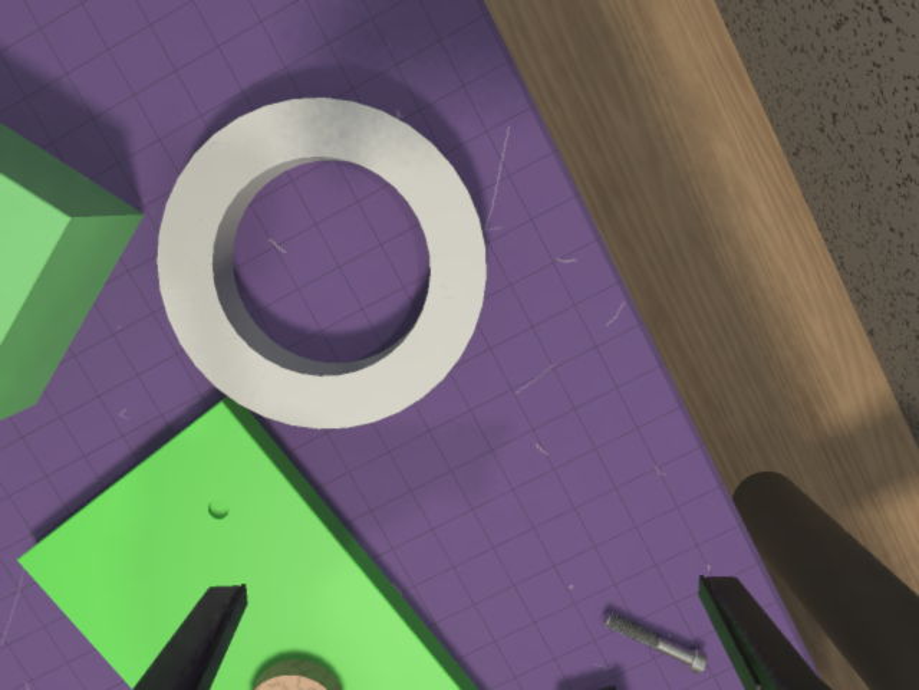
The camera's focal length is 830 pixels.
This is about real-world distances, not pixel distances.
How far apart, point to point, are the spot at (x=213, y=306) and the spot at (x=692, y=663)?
22.8 cm
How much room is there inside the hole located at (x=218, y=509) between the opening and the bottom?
0.3 cm
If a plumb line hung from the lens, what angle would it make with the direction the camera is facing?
10°
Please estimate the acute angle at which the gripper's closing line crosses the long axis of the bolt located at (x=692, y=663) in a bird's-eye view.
27°
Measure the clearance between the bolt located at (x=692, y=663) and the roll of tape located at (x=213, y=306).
11.6 cm
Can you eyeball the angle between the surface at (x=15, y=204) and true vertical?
90°
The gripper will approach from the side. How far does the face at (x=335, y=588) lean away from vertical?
90°
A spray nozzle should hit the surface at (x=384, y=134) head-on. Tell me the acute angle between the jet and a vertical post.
0°
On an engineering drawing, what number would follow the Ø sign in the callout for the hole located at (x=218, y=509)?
0.8 cm
